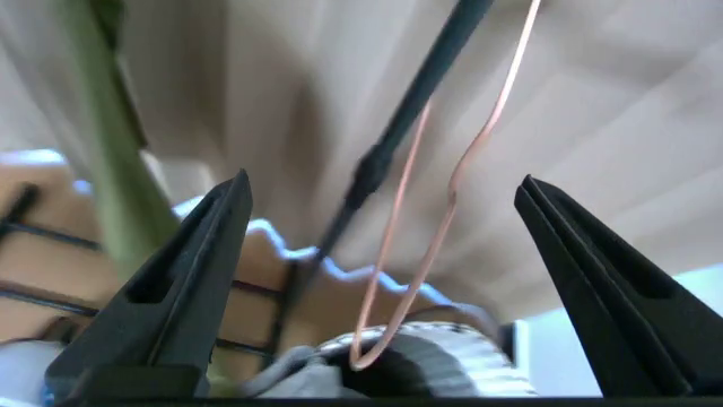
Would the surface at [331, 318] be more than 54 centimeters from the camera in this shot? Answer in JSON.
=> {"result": true}
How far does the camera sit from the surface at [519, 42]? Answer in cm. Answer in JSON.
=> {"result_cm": 46.9}
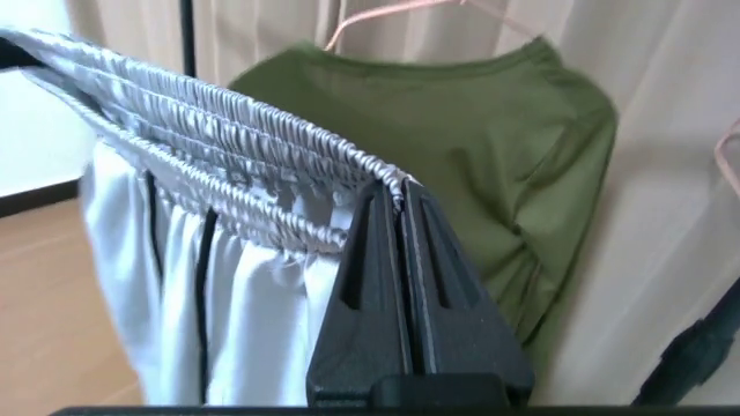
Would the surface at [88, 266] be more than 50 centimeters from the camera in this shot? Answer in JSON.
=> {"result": true}
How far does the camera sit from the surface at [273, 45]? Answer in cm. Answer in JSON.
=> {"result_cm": 63.7}
